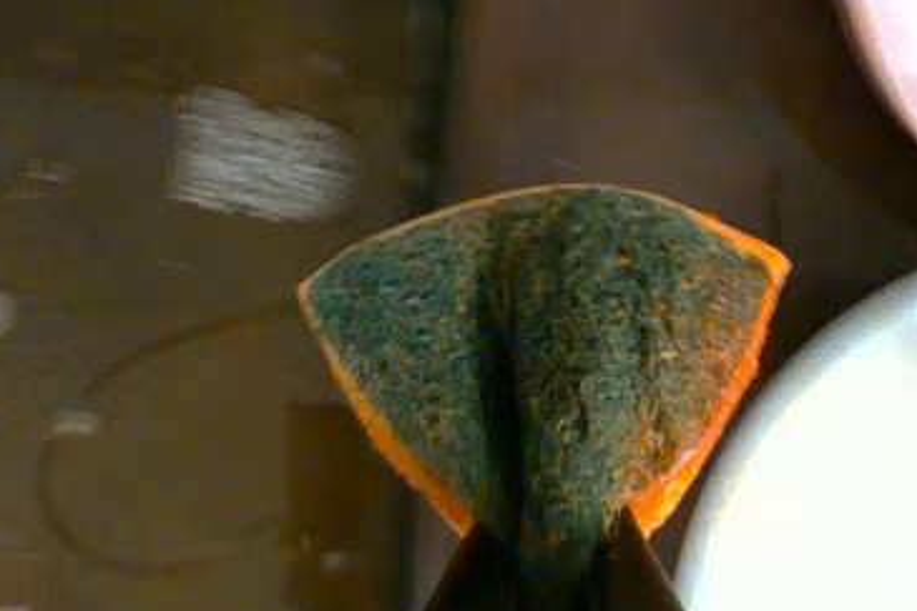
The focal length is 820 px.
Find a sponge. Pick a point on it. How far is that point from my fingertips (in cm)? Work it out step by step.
Where the fingertips would meet: at (555, 540), depth ≈ 9.5 cm
Sponge: at (541, 323), depth ≈ 8.9 cm
Ahead = object depth − fingertip depth = 8.9 − 9.5 = -0.6 cm
Right of the fingertips ≈ -0.1 cm
Down from the fingertips ≈ -2.6 cm
Straight-line distance = √(ahead² + right² + down²) = √((-0.6)² + (-0.1)² + (-2.6)²) = 2.7 cm
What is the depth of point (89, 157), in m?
0.188
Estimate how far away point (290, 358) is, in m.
0.193
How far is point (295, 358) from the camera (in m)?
0.194
